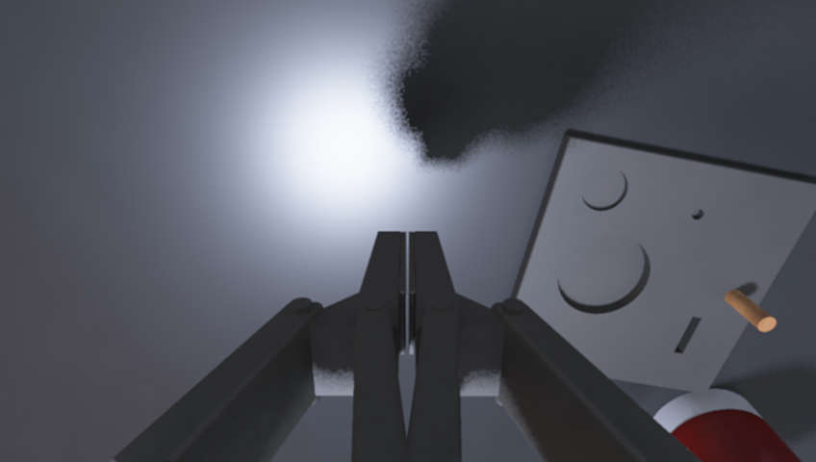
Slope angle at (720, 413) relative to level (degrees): 89°
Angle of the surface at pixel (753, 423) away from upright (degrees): 0°
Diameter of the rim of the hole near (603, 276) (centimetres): 4 cm
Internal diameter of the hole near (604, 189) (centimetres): 2 cm
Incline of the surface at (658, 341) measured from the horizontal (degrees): 0°
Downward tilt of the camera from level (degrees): 66°
